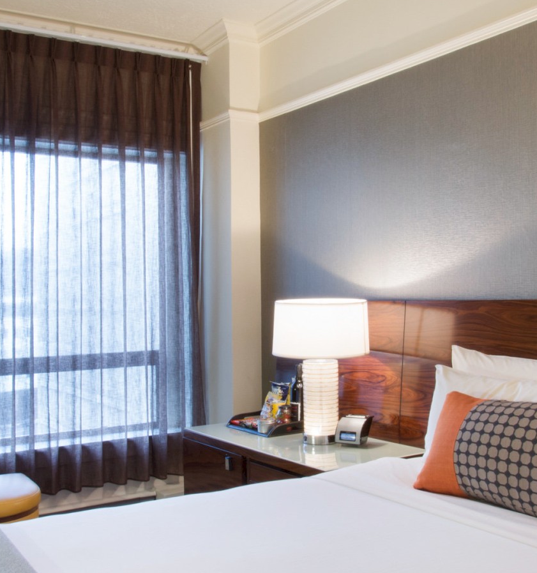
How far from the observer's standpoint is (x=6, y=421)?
138 inches

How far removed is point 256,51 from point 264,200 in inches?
31.3

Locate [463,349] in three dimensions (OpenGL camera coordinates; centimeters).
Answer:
(69, -22, -265)

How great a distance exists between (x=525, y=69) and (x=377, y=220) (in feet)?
2.85

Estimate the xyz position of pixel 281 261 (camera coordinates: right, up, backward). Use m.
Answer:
(0.06, 0.13, -3.84)

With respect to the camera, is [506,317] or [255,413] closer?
[506,317]

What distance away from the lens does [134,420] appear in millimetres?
3867

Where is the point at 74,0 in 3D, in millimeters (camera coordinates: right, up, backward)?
(-914, 1340, -3503)

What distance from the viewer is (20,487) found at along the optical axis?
3.10 m

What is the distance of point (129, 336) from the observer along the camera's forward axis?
385 centimetres

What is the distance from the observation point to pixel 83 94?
3796mm

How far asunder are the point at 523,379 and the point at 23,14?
9.41 feet

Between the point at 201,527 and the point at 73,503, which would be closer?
the point at 201,527

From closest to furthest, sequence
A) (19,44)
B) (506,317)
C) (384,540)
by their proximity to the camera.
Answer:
(384,540) → (506,317) → (19,44)

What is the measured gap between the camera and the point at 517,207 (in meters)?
2.64

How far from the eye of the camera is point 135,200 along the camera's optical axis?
3.89 metres

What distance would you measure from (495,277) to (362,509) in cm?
109

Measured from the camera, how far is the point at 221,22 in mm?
3813

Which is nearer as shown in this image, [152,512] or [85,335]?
[152,512]

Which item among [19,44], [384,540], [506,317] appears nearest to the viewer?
[384,540]

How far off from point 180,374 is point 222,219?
854mm

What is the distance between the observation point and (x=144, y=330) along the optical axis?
12.8ft

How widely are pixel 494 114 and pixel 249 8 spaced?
151cm
